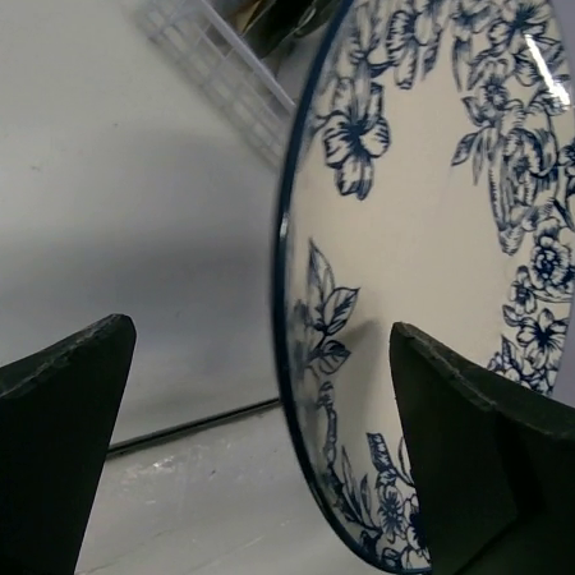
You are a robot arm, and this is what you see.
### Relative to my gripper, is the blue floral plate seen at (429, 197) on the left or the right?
Right!

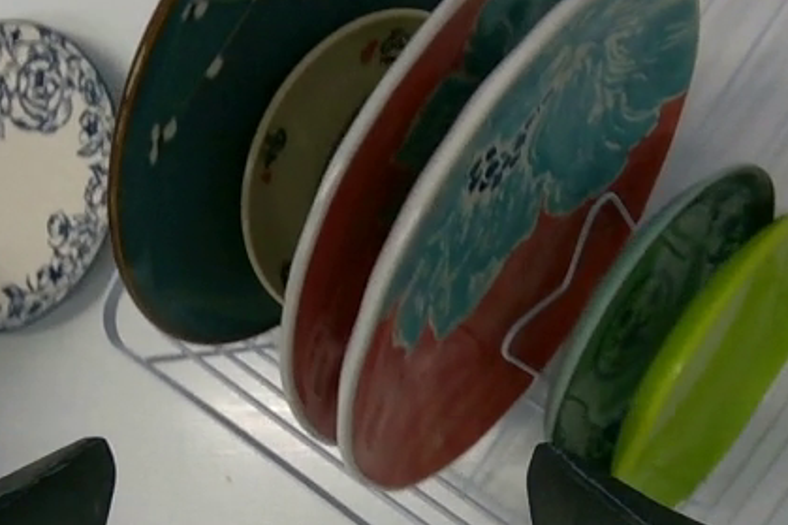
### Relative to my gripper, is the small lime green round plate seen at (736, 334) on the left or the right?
Right!

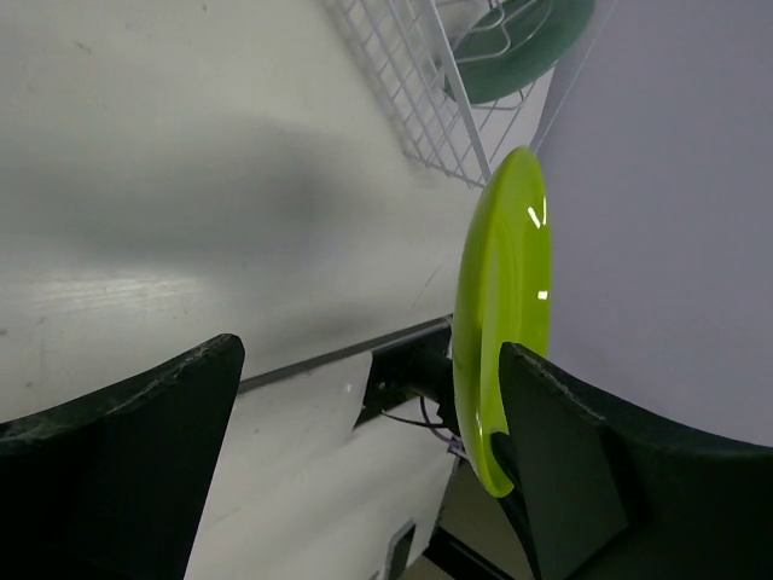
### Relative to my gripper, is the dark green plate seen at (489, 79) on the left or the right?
Right!

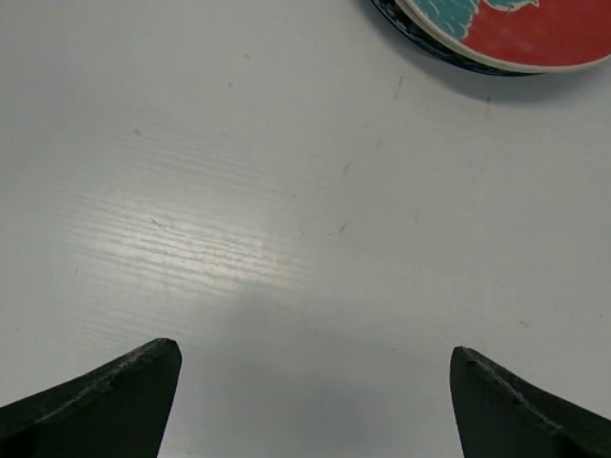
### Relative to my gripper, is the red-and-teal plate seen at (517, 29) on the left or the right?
Right!

